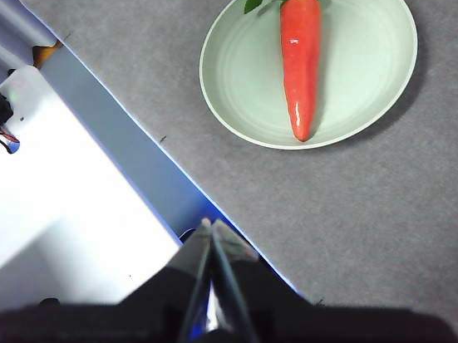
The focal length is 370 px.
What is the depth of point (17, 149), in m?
0.46
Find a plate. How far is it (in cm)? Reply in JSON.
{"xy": [367, 30], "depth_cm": 36.0}
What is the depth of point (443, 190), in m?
0.30
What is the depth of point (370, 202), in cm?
31.3
